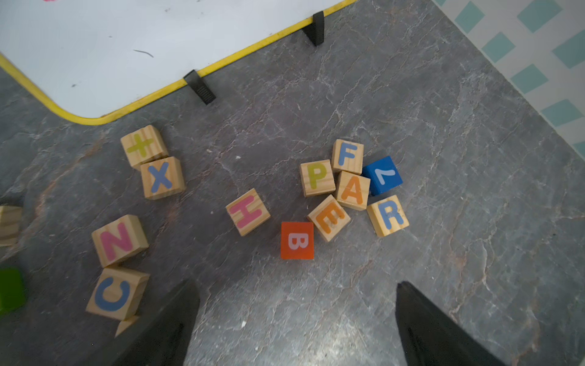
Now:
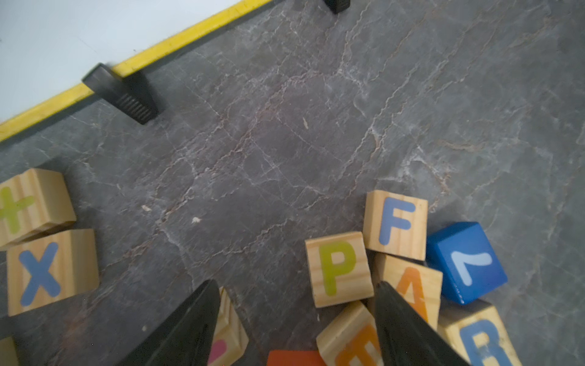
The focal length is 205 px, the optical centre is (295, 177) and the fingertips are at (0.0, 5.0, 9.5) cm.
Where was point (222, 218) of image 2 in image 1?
[253, 156]
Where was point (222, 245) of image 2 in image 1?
[253, 170]
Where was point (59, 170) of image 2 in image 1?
[157, 129]
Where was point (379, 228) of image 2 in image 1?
[338, 157]
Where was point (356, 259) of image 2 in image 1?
[326, 171]
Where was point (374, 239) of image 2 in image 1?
[336, 163]
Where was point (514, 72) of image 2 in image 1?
[416, 82]
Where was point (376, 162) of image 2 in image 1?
[338, 128]
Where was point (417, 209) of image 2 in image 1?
[358, 148]
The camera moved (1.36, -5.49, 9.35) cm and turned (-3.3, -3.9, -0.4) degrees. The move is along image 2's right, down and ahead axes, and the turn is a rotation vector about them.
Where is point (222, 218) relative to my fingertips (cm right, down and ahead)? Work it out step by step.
In image 1: (253, 156)
Lens distortion: small
With the camera's turn undone = (253, 156) rotated by (3.3, 3.9, 0.4) degrees = (267, 144)
Parallax in y = 144 − 218 = -74 px
Pixels from centre = 144 − 177 = -33 px
Depth = (focal length × move down − pixels from centre × move ahead) ÷ parallax = (205 × (-5.49) − (-33) × 9.35) ÷ (-74) = (-1125.45 − (-308.55)) ÷ (-74) = -816.9 ÷ (-74) = 11.0 cm
Right of the camera = (x − centre x) × depth ÷ focal length = (222 − 295) × 11.0 ÷ 205 = -3.9 cm
Down from the camera = (y − centre y) × depth ÷ focal length = (218 − 177) × 11.0 ÷ 205 = 2.2 cm
Offset = (right, down, depth) − fingertips = (-3.9, 2.2, 11.0) − (0.0, 5.0, 9.5) = (-3.9, -2.8, 1.5) cm
Between the fingers? no
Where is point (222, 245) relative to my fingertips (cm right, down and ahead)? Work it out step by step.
In image 1: (253, 170)
Lens distortion: small
With the camera's turn undone = (253, 170) rotated by (3.3, 3.9, 0.4) degrees = (267, 158)
Parallax in y = 158 − 245 = -87 px
Pixels from centre = 158 − 177 = -19 px
Depth = (focal length × move down − pixels from centre × move ahead) ÷ parallax = (205 × (-5.49) − (-19) × 9.35) ÷ (-87) = (-1125.45 − (-177.65)) ÷ (-87) = -947.8 ÷ (-87) = 10.9 cm
Right of the camera ≈ -3.8 cm
Down from the camera ≈ 3.4 cm
Offset = (right, down, depth) − fingertips = (-3.8, 3.4, 10.9) − (0.0, 5.0, 9.5) = (-3.8, -1.6, 1.4) cm
Between the fingers? no
